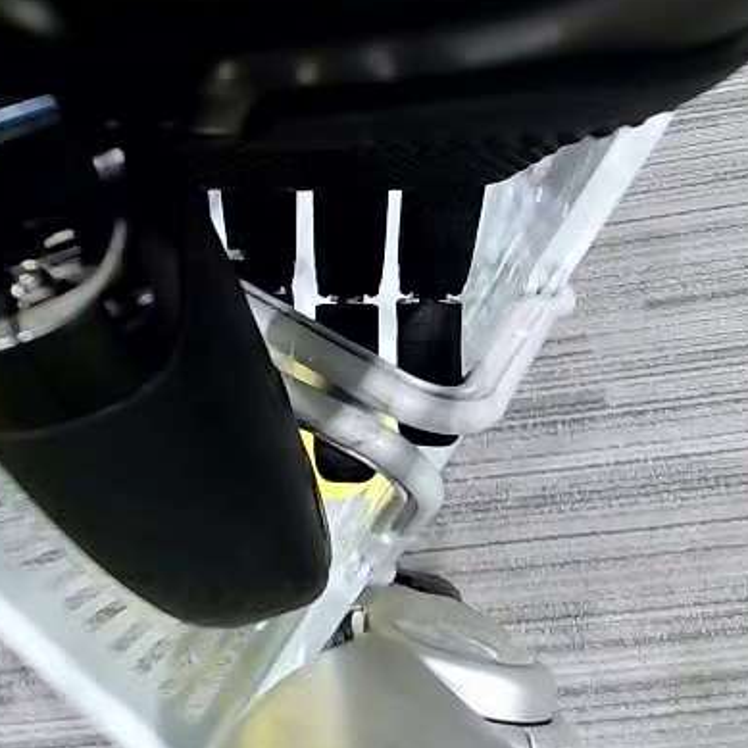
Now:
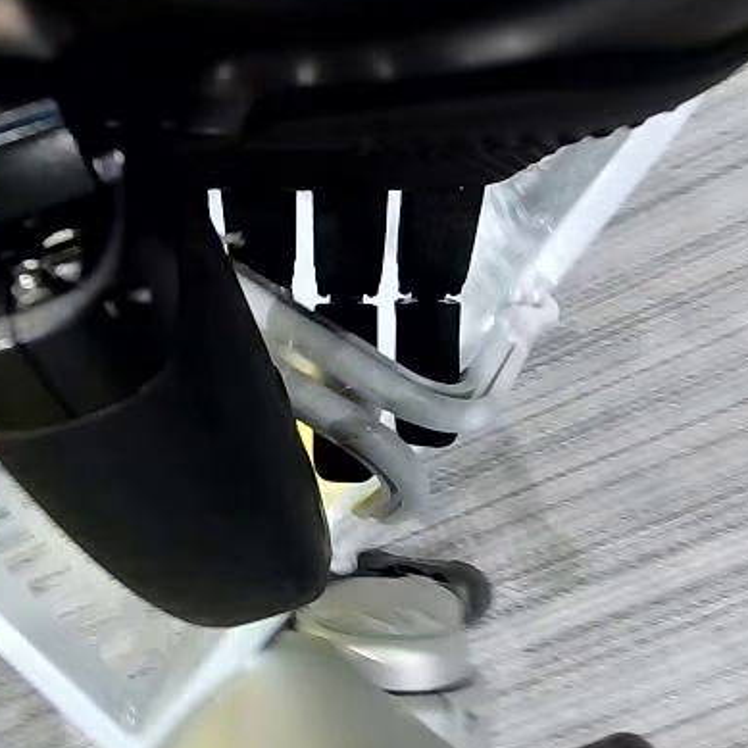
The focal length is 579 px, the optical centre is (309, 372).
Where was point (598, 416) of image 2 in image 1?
[608, 488]
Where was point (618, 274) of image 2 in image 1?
[667, 354]
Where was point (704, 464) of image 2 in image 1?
[697, 564]
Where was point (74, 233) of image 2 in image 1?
on the gripper
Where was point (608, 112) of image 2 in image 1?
on the gripper
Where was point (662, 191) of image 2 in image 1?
[732, 285]
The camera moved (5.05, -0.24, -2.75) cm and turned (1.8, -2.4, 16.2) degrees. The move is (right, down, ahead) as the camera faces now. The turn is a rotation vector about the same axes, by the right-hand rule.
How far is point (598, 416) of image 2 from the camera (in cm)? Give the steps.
Same point in image 1: (608, 488)
Lens distortion: small
Without the rotation = (608, 488) rotated by (-1.8, 2.4, -16.2) degrees = (665, 416)
Disparity in x = 665 - 598 = 67 px
Pixels from centre = 665 - 309 = 356 px
Depth = (focal length · move right - pixels from centre · move ahead) / disparity = (579 · 5.05 - 356 · (-2.75)) / 67 = (2923.95 - (-979)) / 67 = 3902.95 / 67 = 58.3 cm
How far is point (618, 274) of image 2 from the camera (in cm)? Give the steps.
Same point in image 1: (667, 354)
Lens distortion: small
Without the rotation = (667, 354) rotated by (-1.8, 2.4, -16.2) degrees = (683, 267)
Disparity in x = 683 - 618 = 65 px
Pixels from centre = 683 - 309 = 374 px
Depth = (focal length · move right - pixels from centre · move ahead) / disparity = (579 · 5.05 - 374 · (-2.75)) / 65 = (2923.95 - (-1028.5)) / 65 = 3952.45 / 65 = 60.8 cm
